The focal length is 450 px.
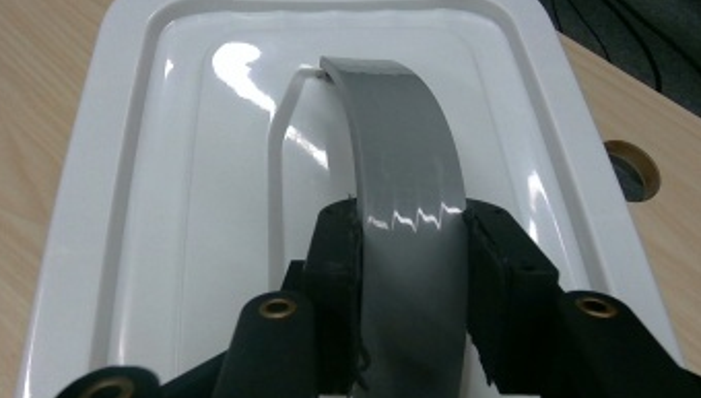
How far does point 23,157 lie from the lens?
28.7 cm

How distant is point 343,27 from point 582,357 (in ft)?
0.657

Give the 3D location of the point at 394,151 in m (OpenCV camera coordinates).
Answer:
(0.011, -0.012, 0.111)

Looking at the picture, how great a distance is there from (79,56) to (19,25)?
0.055 meters

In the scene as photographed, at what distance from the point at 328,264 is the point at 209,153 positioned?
0.465ft

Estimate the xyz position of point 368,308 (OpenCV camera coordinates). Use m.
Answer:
(0.004, 0.023, 0.092)

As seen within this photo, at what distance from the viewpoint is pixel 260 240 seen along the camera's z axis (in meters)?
0.182

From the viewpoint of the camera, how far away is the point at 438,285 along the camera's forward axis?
0.093 m

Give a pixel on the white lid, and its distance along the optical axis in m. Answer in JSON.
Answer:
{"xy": [170, 166], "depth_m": 0.200}

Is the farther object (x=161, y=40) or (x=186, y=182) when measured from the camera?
(x=161, y=40)

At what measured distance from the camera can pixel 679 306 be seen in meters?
0.260

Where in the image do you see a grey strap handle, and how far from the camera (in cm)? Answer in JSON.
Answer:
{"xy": [403, 133], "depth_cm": 11.8}

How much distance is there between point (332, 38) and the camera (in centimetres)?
22.2

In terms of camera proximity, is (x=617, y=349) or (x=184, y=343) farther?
(x=184, y=343)

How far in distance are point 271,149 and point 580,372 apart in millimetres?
161

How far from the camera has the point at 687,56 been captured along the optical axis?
1185 millimetres

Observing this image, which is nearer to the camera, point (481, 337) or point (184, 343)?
point (481, 337)

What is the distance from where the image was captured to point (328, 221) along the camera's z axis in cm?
9.5

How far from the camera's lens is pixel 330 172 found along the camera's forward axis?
0.189m
